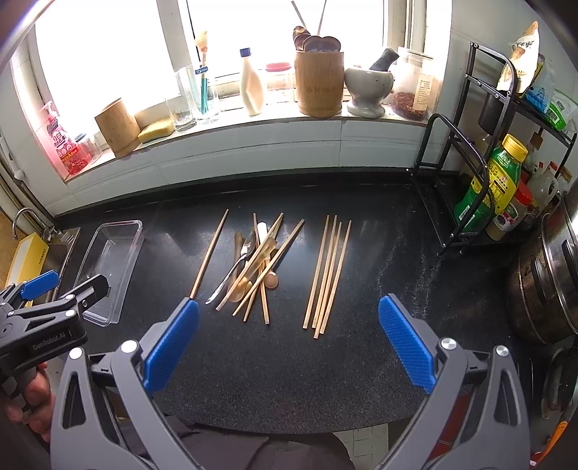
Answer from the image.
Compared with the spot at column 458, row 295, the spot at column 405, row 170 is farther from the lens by fifteen centimetres.
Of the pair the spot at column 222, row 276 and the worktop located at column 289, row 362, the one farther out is the spot at column 222, row 276.
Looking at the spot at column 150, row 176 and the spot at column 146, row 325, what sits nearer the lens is the spot at column 146, row 325.
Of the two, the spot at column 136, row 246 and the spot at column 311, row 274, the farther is the spot at column 136, row 246.
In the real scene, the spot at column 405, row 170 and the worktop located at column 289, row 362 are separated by fifty centimetres, point to point.
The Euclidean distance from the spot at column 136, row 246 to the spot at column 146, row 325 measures twenty-two centimetres.
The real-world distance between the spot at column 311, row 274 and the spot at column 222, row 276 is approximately seventeen centimetres.
